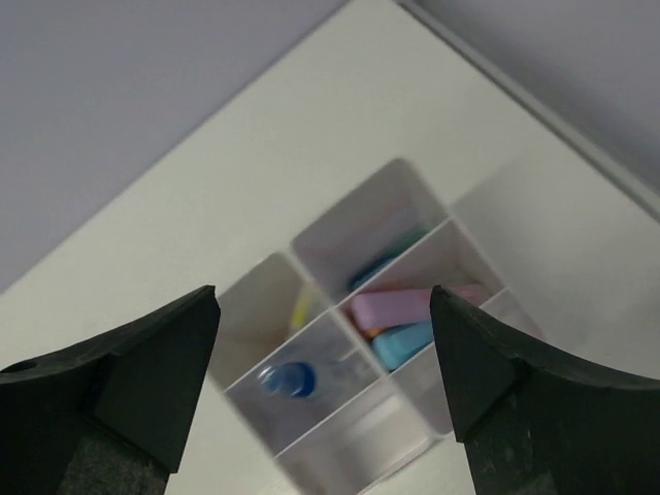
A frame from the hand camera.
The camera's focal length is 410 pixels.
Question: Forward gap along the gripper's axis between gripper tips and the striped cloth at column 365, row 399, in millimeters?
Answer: I can't tell, because I don't see any striped cloth.

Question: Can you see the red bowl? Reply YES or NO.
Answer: NO

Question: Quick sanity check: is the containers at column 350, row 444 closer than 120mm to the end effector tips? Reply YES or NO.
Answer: NO

